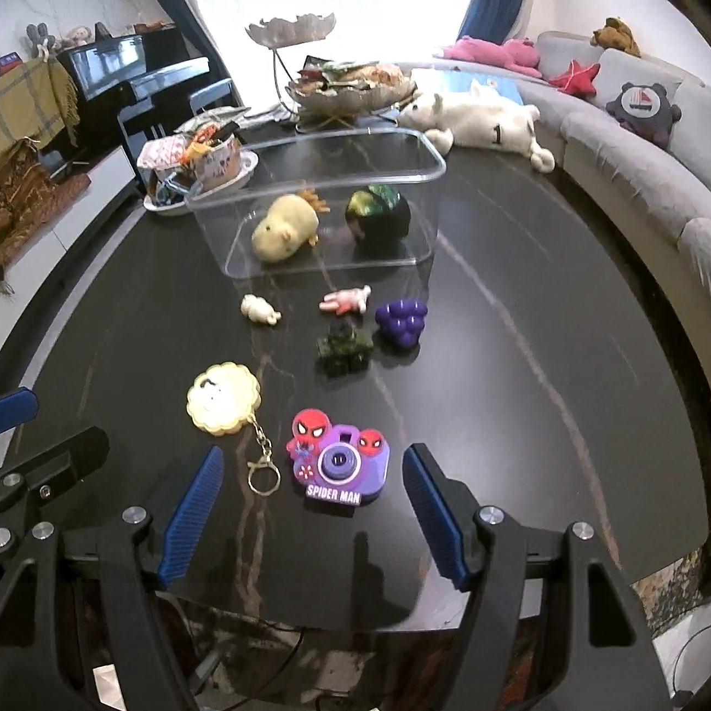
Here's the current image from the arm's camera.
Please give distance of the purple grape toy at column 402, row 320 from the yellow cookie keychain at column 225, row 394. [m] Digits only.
0.137

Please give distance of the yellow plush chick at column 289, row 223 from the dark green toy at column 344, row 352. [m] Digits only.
0.133

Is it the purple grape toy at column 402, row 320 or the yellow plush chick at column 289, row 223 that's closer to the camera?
purple grape toy

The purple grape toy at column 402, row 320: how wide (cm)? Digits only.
3.7

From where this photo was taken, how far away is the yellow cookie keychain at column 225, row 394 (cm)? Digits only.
23.8

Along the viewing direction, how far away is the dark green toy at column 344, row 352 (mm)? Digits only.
232

